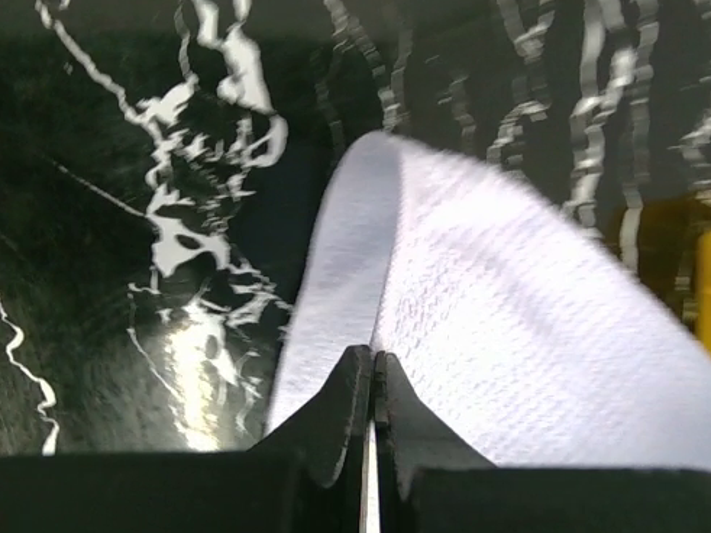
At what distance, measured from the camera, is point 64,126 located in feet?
0.633

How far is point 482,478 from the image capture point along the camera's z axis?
3.2 centimetres

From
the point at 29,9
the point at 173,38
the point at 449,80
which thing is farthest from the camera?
the point at 449,80

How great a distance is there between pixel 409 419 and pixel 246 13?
0.179m

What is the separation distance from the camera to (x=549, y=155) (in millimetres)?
297

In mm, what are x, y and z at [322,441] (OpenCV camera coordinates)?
(-5, 25, 82)

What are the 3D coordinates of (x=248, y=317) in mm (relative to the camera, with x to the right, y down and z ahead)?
(-43, 21, 231)

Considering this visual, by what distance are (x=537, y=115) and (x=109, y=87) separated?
20.1 centimetres

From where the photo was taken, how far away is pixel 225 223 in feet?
0.728

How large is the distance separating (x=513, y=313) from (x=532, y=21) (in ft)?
0.524

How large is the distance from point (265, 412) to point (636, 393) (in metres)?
0.151

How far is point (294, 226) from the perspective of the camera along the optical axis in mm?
236

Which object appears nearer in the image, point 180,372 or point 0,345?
point 0,345

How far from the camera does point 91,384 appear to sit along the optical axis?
20.7 centimetres

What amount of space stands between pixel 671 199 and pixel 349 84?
236 mm

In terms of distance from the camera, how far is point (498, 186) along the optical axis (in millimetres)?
225

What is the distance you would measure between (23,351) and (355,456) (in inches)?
6.46

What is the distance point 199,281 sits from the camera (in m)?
0.220

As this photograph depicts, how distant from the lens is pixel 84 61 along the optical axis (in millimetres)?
193

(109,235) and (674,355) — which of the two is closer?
(109,235)

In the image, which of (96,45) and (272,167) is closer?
(96,45)

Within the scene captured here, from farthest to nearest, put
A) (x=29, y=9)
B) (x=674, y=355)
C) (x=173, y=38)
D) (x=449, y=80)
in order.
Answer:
(x=449, y=80) → (x=674, y=355) → (x=173, y=38) → (x=29, y=9)

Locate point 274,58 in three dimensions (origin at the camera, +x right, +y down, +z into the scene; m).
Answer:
(-0.031, -0.080, 0.222)
